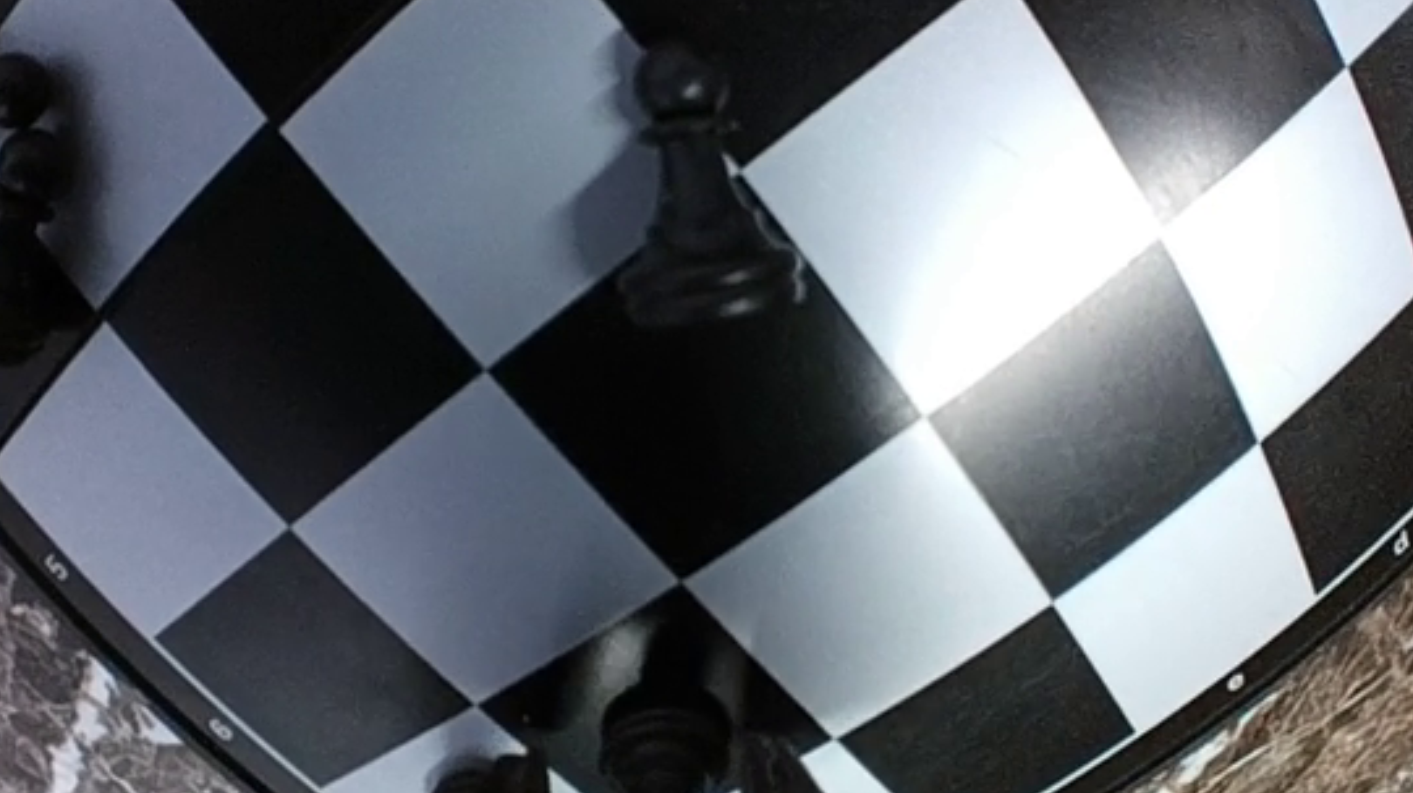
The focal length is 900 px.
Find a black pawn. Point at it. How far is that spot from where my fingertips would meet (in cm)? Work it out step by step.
Where the fingertips would meet: pixel (645, 787), depth ≈ 9.2 cm
Black pawn: pixel (707, 268), depth ≈ 7.0 cm
Forward = object depth - fingertip depth = 7.0 - 9.2 = -2.2 cm
Right of the fingertips ≈ 0.4 cm
Down from the fingertips ≈ -5.7 cm
Straight-line distance = √(forward² + right² + down²) = √((-2.2)² + 0.4² + (-5.7)²) = 6.1 cm
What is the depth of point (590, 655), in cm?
9.9
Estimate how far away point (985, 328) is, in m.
0.085
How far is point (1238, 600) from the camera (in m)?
0.094
